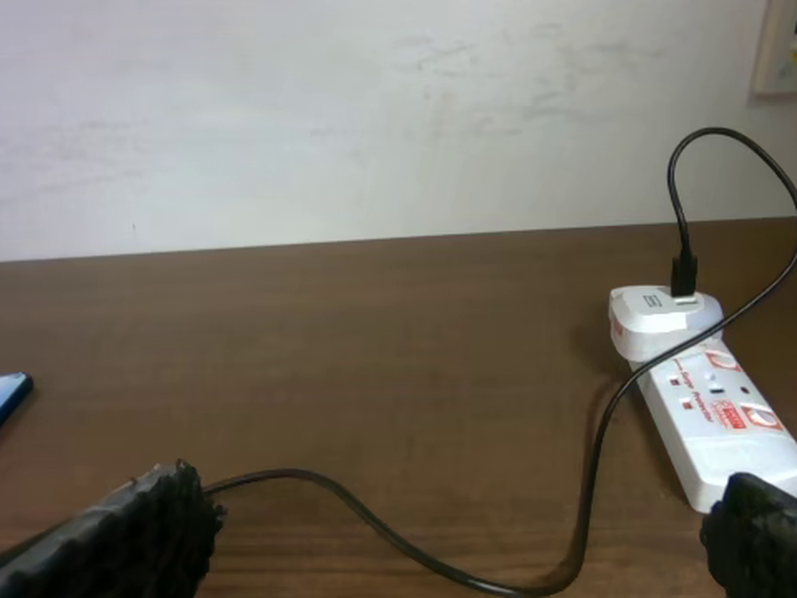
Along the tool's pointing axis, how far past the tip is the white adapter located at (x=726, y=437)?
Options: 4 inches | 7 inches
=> 7 inches
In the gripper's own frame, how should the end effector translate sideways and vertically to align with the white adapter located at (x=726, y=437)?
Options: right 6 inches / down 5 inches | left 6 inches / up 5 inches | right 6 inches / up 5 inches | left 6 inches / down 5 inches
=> right 6 inches / down 5 inches
